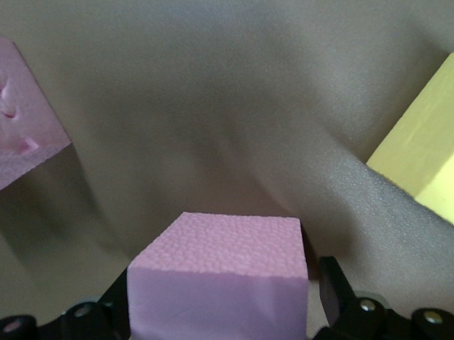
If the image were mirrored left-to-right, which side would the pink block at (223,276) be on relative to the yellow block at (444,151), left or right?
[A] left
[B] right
[B] right

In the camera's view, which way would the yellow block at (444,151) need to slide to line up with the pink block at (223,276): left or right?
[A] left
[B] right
[A] left

